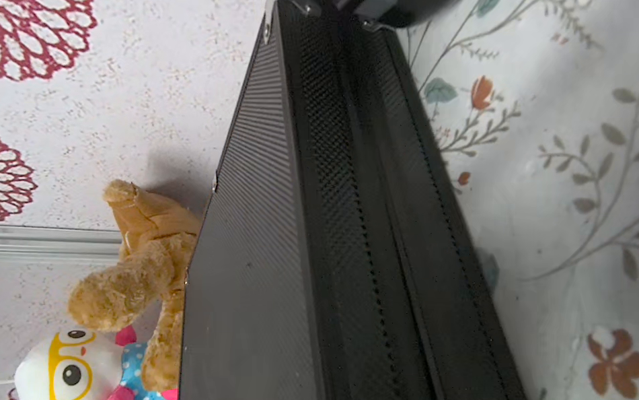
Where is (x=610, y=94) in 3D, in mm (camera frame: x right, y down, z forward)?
(80, -27, 120)

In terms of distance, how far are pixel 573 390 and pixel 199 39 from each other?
1.707ft

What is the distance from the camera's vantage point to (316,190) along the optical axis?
152 mm

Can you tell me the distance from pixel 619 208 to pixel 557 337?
0.130 ft

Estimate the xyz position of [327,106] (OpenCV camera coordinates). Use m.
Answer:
(0.003, -0.035, 0.179)

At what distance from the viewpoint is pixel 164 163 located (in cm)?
67.8

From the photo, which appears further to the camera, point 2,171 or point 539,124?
point 2,171

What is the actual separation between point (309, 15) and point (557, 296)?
0.503 feet

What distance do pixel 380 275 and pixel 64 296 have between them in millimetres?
718

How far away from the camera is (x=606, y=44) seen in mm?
122

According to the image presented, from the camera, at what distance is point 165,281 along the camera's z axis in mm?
533

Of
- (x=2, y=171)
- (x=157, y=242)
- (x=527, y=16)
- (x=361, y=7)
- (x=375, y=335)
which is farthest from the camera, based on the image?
(x=2, y=171)

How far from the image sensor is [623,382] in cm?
11.3

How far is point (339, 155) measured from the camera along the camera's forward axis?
6.51 inches

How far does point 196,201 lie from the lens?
74.5cm

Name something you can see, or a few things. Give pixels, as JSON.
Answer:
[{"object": "lid", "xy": [249, 283]}]

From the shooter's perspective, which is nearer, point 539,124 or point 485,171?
point 539,124

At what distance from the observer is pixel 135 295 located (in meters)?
0.491
